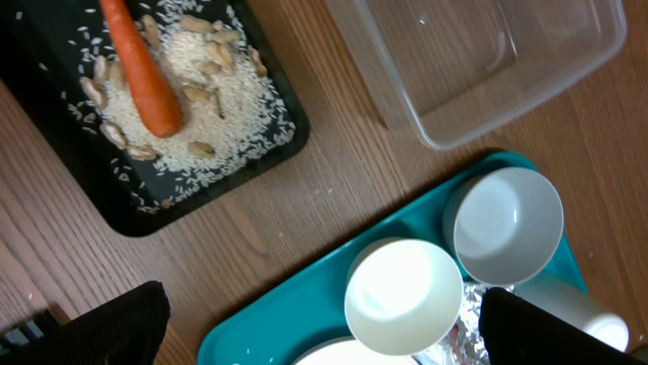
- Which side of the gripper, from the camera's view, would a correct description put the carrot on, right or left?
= left
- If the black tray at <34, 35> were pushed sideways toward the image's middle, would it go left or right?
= right
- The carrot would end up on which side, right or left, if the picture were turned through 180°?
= right
